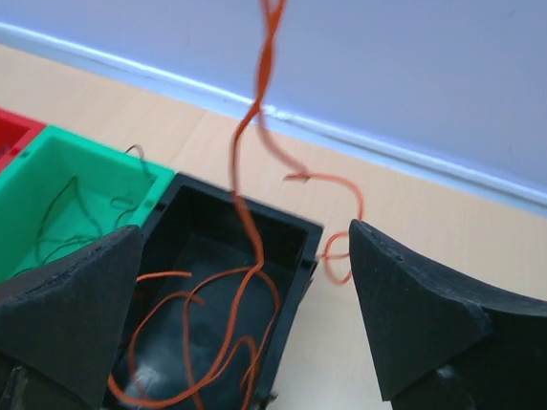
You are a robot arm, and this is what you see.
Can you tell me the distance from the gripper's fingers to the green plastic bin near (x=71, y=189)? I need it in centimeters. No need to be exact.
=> approx. 26 cm
